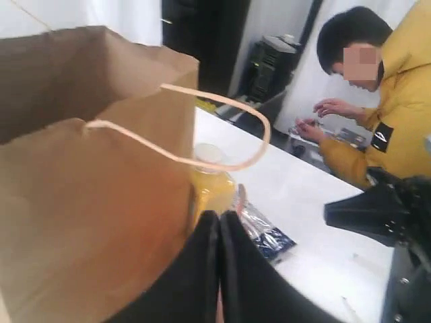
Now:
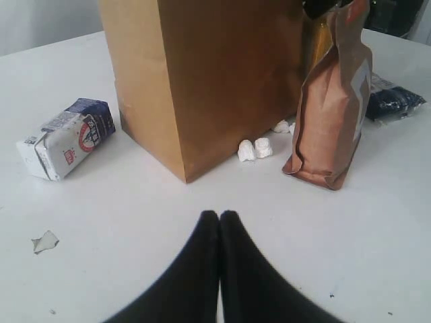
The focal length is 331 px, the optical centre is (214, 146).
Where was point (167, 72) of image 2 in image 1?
out of view
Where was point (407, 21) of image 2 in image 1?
[285, 88]
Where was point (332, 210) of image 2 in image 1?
out of view
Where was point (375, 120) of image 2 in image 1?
hidden
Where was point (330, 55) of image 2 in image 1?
hidden
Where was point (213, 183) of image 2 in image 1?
out of view
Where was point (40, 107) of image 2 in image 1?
out of view
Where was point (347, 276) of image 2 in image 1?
out of view
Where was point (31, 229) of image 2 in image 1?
out of view
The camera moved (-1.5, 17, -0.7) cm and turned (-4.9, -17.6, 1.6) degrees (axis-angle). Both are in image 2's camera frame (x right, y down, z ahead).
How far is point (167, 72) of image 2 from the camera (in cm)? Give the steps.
Same point in image 1: out of view, so can't triangulate
Estimated depth ≈ 28.0 cm
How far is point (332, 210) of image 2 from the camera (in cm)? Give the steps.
Same point in image 1: out of view, so can't triangulate
Estimated depth ≈ 33.3 cm
